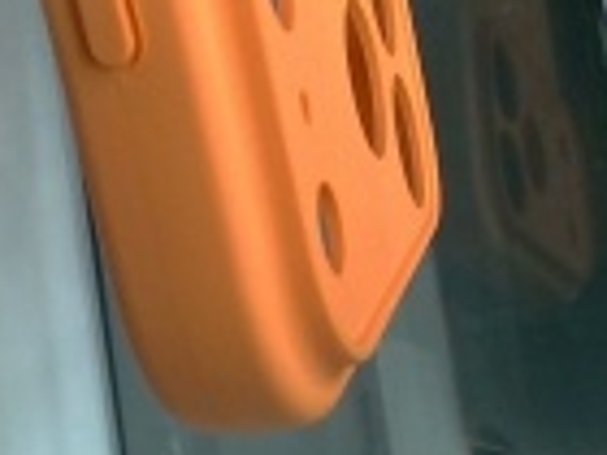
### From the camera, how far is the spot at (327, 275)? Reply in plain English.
Estimated at 7.4 cm.

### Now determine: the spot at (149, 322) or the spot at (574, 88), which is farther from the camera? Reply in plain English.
The spot at (574, 88) is farther.

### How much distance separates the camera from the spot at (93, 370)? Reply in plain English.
Depth: 17.6 cm.

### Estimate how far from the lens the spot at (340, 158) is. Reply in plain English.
It's roughly 8.4 cm from the lens.

